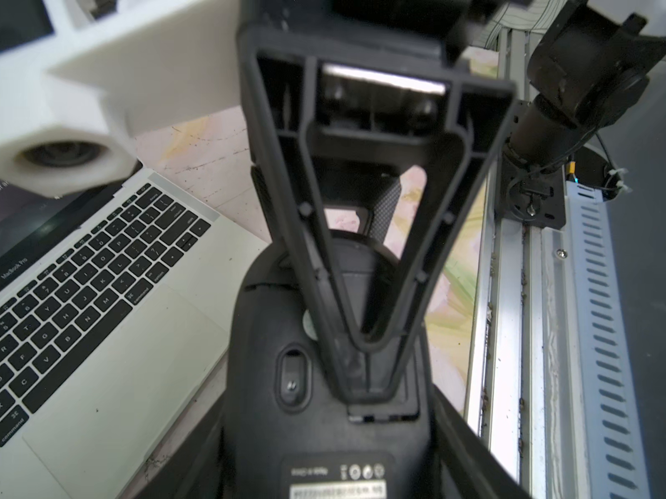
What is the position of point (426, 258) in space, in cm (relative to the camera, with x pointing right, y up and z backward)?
(2.4, -0.2, -7.2)

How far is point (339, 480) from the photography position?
0.07m

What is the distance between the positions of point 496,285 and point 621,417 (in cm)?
12.6

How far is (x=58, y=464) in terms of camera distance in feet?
0.66

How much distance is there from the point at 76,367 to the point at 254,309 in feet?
0.83

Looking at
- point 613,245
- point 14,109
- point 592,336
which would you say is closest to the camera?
point 14,109

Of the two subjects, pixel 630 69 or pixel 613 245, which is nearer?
pixel 630 69

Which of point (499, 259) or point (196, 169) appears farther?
point (196, 169)

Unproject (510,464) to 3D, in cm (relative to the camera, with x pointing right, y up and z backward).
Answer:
(13.4, -15.1, -21.7)

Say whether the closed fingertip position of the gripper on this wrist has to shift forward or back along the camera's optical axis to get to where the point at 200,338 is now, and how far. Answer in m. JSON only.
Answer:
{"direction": "forward", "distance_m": 0.146}

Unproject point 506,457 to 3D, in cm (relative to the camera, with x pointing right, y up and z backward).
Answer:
(13.2, -14.8, -21.9)

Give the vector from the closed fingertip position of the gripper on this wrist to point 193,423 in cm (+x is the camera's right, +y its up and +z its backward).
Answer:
(-10.8, -8.0, -12.5)

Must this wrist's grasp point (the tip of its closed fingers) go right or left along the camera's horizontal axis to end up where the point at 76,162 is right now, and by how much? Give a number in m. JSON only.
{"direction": "left", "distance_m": 0.077}

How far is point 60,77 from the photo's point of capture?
0.220 feet

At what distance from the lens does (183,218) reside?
295mm

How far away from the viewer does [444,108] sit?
62mm

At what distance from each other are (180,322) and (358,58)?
0.26m

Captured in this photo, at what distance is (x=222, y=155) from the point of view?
1.148 feet

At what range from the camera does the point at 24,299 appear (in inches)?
9.90

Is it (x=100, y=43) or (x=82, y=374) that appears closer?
(x=100, y=43)

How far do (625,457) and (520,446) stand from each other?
0.08 meters

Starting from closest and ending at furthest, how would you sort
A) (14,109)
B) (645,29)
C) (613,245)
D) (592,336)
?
1. (14,109)
2. (645,29)
3. (592,336)
4. (613,245)

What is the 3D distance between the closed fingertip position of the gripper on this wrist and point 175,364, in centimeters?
19.2

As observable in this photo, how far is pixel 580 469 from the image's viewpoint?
0.21m

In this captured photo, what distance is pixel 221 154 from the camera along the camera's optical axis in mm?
350

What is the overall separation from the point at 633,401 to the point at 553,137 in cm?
23.1
